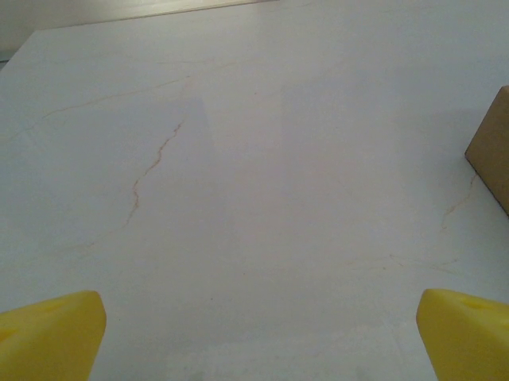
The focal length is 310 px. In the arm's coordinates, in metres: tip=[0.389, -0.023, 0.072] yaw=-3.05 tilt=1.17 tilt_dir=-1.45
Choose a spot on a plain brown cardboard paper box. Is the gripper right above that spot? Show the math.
Plain brown cardboard paper box: at (493, 151)
Spot straight below the gripper: (269, 355)
Offset right in the image ≈ 0.129 m
Offset up in the image ≈ 0.096 m
Image right, in the arm's axes = (cos(yaw), sin(yaw)) = (cos(-3.05), sin(-3.05)) = (-0.996, -0.091)
Image up, in the arm's axes = (-sin(yaw), cos(yaw)) = (0.091, -0.996)
Move = offset right · image right + offset up · image up = 0.129 · (-0.996, -0.091) + 0.096 · (0.091, -0.996) = (-0.120, -0.107) m
Goal = tip + move = (0.389, -0.023) + (-0.120, -0.107) = (0.269, -0.130) m
Distance to move = √((-0.120)² + (-0.107)²) = 0.161 m
Lined up (within 0.02 m)? 0.161 ≥ 0.02, so no
